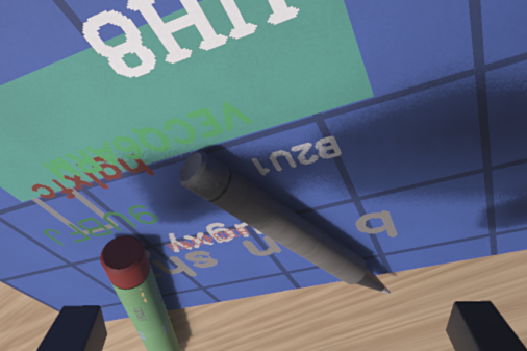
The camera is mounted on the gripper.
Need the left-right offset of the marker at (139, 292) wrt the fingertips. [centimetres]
4.6cm left
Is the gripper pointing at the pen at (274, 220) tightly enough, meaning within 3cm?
yes
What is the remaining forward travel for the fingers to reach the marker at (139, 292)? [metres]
0.030m
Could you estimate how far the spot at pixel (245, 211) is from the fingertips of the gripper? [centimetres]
3.0cm
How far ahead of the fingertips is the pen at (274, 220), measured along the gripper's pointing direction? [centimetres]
1.9cm
